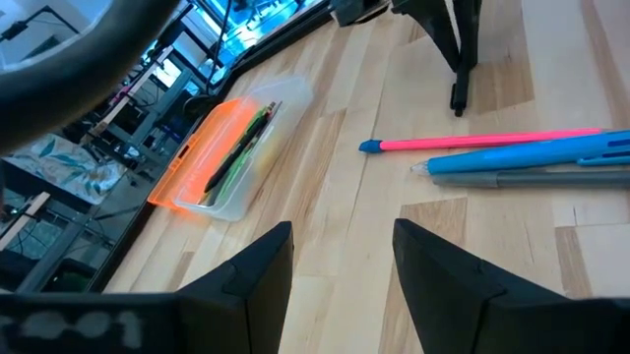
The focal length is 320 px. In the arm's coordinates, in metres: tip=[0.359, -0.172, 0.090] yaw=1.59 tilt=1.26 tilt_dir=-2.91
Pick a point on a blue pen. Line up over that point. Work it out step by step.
Blue pen: pixel (600, 148)
Where the gripper would land: (443, 336)
Offset right in the picture ≈ 0.109 m
Offset up in the picture ≈ 0.063 m
Picture right, in the arm's axes = (cos(yaw), sin(yaw)) = (cos(1.59), sin(1.59)) = (-0.019, 1.000)
Picture up, in the arm's axes = (-sin(yaw), cos(yaw)) = (-1.000, -0.019)
Move = offset right × picture right + offset up × picture up = 0.109 × (-0.019, 1.000) + 0.063 × (-1.000, -0.019) = (-0.065, 0.108) m
New position = tip + move = (0.359, -0.172) + (-0.065, 0.108) = (0.294, -0.064) m
Distance to move = √((-0.065)² + 0.108²) = 0.126 m
Already lined up (within 0.02 m)? 0.126 ≥ 0.02, so no
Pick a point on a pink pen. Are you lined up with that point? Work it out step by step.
Pink pen: pixel (488, 141)
Where the gripper would land: (443, 336)
Offset right in the picture ≈ 0.069 m
Offset up in the picture ≈ 0.109 m
Picture right, in the arm's axes = (cos(yaw), sin(yaw)) = (cos(1.59), sin(1.59)) = (-0.019, 1.000)
Picture up, in the arm's axes = (-sin(yaw), cos(yaw)) = (-1.000, -0.019)
Move = offset right × picture right + offset up × picture up = 0.069 × (-0.019, 1.000) + 0.109 × (-1.000, -0.019) = (-0.110, 0.067) m
New position = tip + move = (0.359, -0.172) + (-0.110, 0.067) = (0.249, -0.105) m
Distance to move = √((-0.110)² + 0.067²) = 0.129 m
Lined up (within 0.02 m)? 0.129 ≥ 0.02, so no
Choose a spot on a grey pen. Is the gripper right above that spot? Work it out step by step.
Grey pen: pixel (497, 178)
Where the gripper would land: (443, 336)
Offset right in the picture ≈ 0.060 m
Offset up in the picture ≈ 0.075 m
Picture right, in the arm's axes = (cos(yaw), sin(yaw)) = (cos(1.59), sin(1.59)) = (-0.019, 1.000)
Picture up, in the arm's axes = (-sin(yaw), cos(yaw)) = (-1.000, -0.019)
Move = offset right × picture right + offset up × picture up = 0.060 × (-0.019, 1.000) + 0.075 × (-1.000, -0.019) = (-0.076, 0.059) m
New position = tip + move = (0.359, -0.172) + (-0.076, 0.059) = (0.283, -0.113) m
Distance to move = √((-0.076)² + 0.059²) = 0.096 m
Lined up (within 0.02 m)? 0.096 ≥ 0.02, so no
